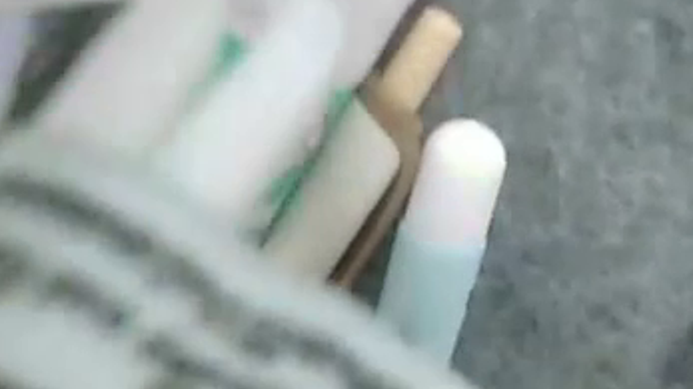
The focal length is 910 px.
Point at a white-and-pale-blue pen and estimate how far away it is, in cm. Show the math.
Location: (440, 220)
Edge pixels: (400, 223), (485, 248)
Apparent size = √((485 - 400)² + (248 - 223)²) = 89 px
Physical size ≈ 1.1 cm
Distance from the camera = focal length · physical size / apparent size = 910 · 1.1 / 89 = 11.2 cm
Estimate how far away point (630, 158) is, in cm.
11.2
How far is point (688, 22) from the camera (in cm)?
10.4
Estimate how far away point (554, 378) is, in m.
0.130
